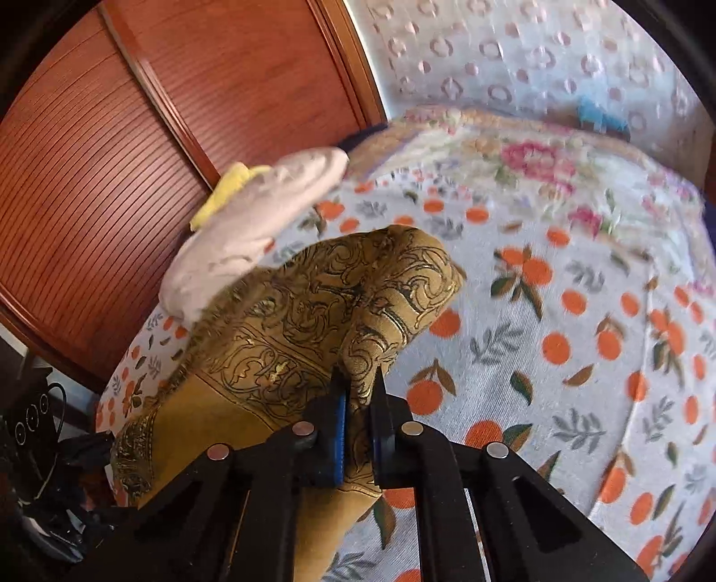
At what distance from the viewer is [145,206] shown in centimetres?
57.2

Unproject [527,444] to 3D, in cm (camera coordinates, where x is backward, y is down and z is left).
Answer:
(-13.4, 8.7, -10.7)

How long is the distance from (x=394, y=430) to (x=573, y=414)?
14.7 cm

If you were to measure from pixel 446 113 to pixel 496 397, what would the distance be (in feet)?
3.76

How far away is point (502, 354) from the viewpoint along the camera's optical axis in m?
0.17

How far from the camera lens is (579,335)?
15.8cm

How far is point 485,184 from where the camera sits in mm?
593

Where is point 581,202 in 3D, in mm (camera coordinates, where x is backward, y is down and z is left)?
(-468, -249, -543)

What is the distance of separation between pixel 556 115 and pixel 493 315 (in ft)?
5.79

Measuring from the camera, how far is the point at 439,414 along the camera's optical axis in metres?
0.17

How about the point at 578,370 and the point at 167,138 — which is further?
the point at 167,138

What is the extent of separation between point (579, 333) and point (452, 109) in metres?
1.14

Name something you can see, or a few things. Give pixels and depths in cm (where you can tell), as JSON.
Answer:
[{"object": "patterned curtain", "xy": [514, 53]}, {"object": "wooden wardrobe", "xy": [156, 134], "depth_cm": 50.2}, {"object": "floral blanket", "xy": [537, 165], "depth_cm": 58.8}]

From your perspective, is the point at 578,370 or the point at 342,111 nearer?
the point at 578,370

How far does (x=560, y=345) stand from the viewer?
0.529 ft

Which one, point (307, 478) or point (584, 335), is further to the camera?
point (584, 335)

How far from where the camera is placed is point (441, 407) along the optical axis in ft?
0.55

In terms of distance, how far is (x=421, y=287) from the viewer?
118 mm
